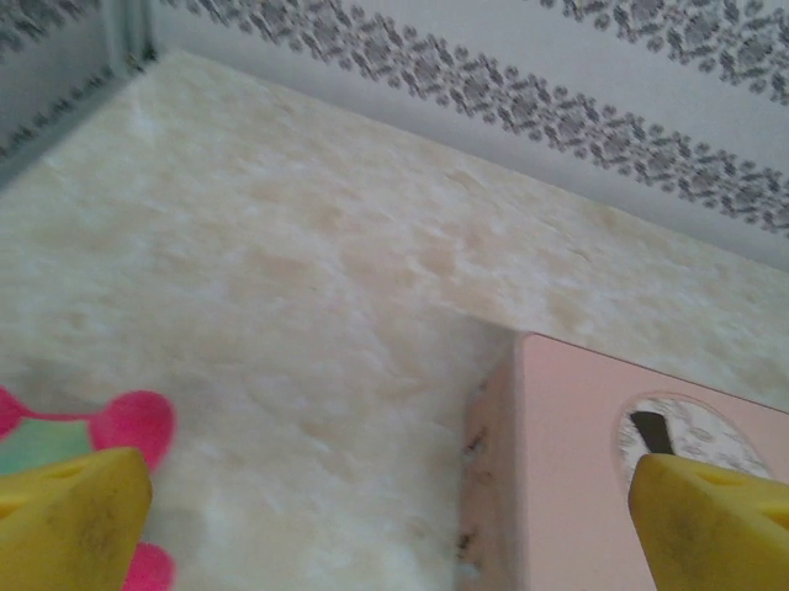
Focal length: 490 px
How far must the jaws travel forward to reach the level of the pink-and-green toy located at (130, 425)? Use inches. Leave out the unit.
4.4
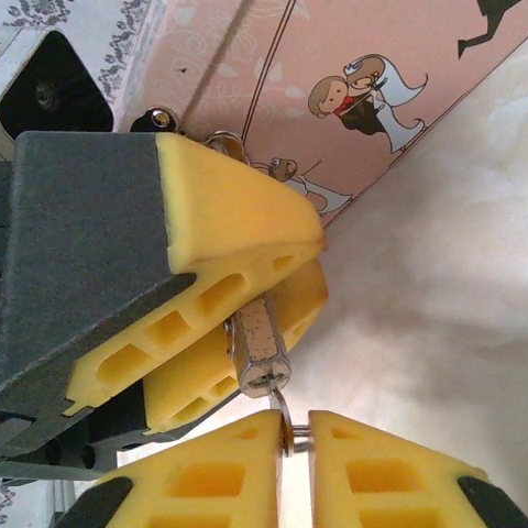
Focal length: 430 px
How far must the jaws travel forward to reach the level of the padlock located at (255, 343)? Use inches. Leave out the unit.
0.4
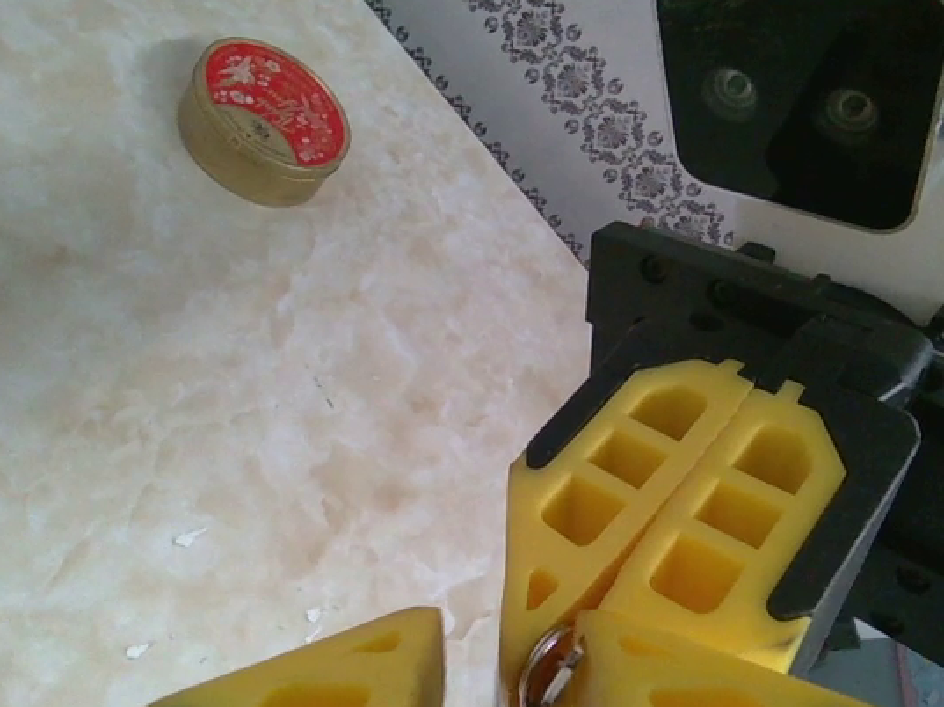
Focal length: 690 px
How far must the jaws travel forward to reach the level of the round red-lidded tin located at (268, 122)? Use inches. Leave out the unit.
14.6
